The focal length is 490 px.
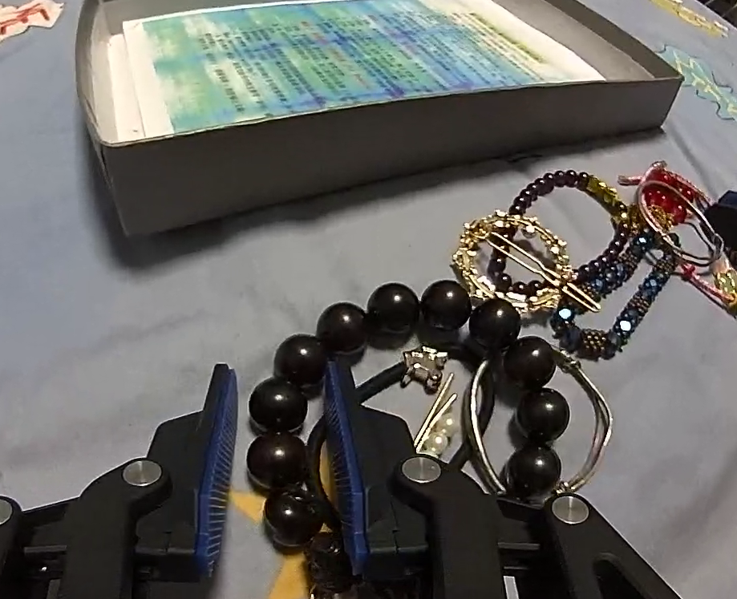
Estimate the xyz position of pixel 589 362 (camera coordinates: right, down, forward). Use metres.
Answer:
(0.069, 0.020, 0.143)

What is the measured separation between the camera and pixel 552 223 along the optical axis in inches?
7.01

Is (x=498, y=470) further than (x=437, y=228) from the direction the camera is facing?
No

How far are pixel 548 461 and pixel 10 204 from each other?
0.649 ft

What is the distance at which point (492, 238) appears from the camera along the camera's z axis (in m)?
0.16

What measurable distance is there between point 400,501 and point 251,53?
9.11 inches

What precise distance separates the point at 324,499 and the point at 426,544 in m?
0.04

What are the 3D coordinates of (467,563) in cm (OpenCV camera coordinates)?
(1.5, 3.8, 6.3)

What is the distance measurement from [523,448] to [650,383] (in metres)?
0.06

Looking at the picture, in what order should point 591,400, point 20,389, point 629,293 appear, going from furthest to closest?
point 629,293 → point 591,400 → point 20,389

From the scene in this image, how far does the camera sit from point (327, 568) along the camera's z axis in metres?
0.09

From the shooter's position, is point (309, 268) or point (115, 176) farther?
point (309, 268)

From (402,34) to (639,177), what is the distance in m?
0.16

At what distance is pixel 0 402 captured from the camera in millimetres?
104

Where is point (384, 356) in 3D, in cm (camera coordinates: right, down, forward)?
(0.5, 1.6, 13.6)

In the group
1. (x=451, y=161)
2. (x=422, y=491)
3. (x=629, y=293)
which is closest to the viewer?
(x=422, y=491)

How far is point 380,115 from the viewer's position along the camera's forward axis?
0.15m

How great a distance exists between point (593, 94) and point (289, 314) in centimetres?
16.3

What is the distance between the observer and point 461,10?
12.07 inches

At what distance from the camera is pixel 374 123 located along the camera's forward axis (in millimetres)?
150

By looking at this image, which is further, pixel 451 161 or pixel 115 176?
pixel 451 161

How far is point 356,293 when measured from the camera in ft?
0.48

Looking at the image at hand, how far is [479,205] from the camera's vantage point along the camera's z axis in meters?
0.18
